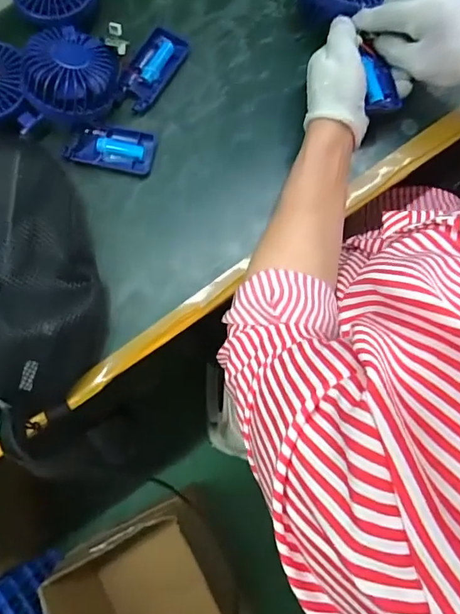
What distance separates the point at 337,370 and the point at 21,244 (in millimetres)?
295

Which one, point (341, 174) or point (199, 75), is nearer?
point (341, 174)

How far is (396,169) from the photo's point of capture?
476mm

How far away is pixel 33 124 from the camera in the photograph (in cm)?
45.0

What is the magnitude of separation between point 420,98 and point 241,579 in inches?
33.46

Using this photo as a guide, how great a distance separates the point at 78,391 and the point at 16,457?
78 millimetres

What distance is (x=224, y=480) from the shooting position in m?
1.04

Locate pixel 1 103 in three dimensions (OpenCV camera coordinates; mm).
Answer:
(-227, -202, 443)

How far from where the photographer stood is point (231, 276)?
45.1 centimetres

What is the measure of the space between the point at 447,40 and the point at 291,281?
25.1 cm

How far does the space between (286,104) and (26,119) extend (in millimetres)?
267

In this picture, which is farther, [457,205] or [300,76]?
[457,205]

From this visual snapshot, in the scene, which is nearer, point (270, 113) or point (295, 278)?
point (295, 278)

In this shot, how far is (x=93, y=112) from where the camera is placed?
43.8cm

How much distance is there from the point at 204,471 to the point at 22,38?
34.23 inches

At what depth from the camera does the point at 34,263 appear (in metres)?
0.41

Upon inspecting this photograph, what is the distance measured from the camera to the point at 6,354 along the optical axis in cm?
39.6

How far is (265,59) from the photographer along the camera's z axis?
49.6 cm

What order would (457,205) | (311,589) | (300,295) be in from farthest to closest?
(457,205)
(300,295)
(311,589)

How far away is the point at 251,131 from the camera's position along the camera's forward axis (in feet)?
1.58

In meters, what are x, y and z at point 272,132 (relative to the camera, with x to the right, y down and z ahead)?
(0.044, -0.184, 0.486)

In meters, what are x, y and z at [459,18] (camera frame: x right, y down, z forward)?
(0.199, -0.252, 0.408)

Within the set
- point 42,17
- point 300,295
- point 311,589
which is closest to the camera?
point 311,589
